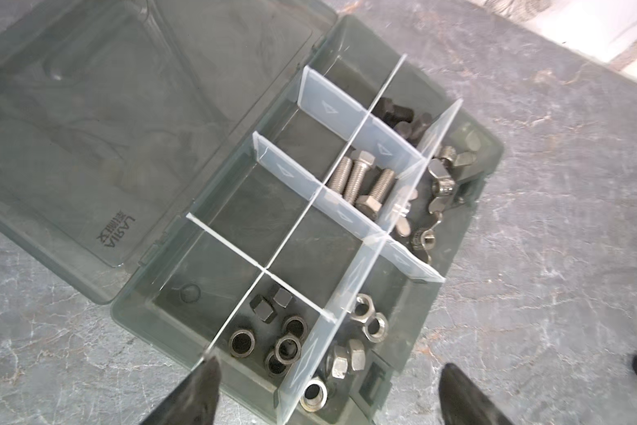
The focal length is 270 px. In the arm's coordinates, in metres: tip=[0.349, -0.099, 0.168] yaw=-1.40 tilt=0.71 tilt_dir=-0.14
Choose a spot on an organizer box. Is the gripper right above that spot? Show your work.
Organizer box: at (131, 320)
Going straight down, the gripper lands at: (280, 317)
Error right in the picture ≈ -0.102 m
Error up in the picture ≈ 0.006 m
Picture right, in the arm's axes = (cos(yaw), sin(yaw)) = (cos(-1.40), sin(-1.40)) = (0.170, -0.985)
Picture up, in the arm's axes = (-sin(yaw), cos(yaw)) = (0.985, 0.170)
Move = error right × picture right + error up × picture up = -0.102 × (0.170, -0.985) + 0.006 × (0.985, 0.170) = (-0.011, 0.101) m
New position = tip + move = (0.349, -0.099) + (-0.011, 0.101) = (0.338, 0.002) m
Length of the move = √((-0.011)² + 0.101²) = 0.102 m
Lined up (within 0.02 m)? 0.102 ≥ 0.02, so no
